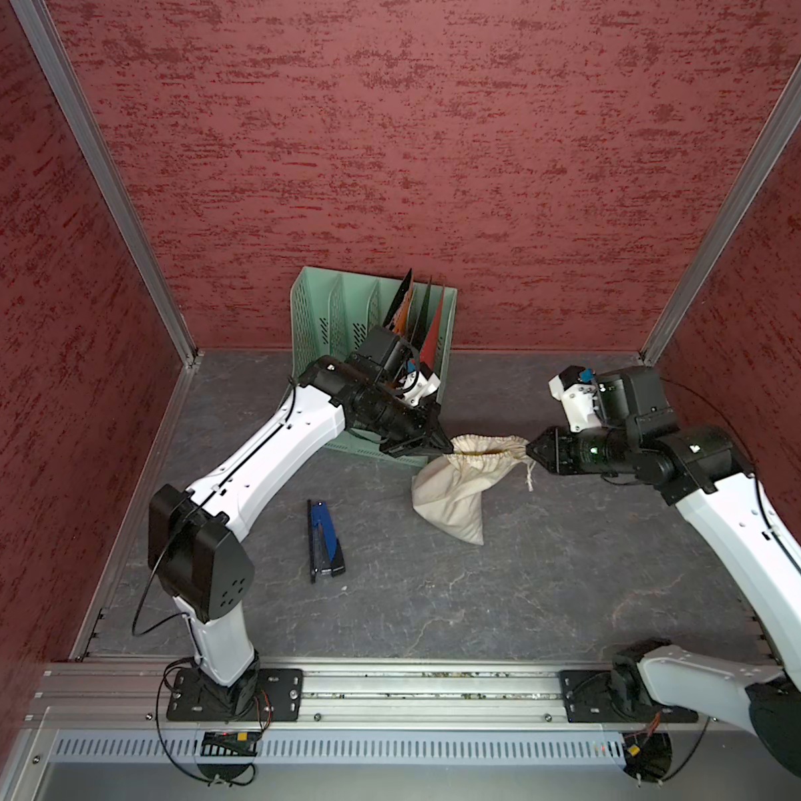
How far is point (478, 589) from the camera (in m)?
0.868
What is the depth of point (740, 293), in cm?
95.5
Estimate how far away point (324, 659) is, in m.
0.802
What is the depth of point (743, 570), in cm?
44.7
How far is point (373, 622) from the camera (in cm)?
82.9
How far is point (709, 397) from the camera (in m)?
1.048
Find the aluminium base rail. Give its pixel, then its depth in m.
(469, 696), 0.768 m
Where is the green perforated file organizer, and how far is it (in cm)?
(320, 318), 110.7 cm
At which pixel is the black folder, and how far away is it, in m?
(387, 324), 0.849 m
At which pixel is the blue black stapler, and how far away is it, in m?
(325, 552), 0.883 m
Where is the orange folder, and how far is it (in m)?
(400, 320), 0.850 m
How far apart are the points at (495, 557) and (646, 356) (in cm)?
70.8
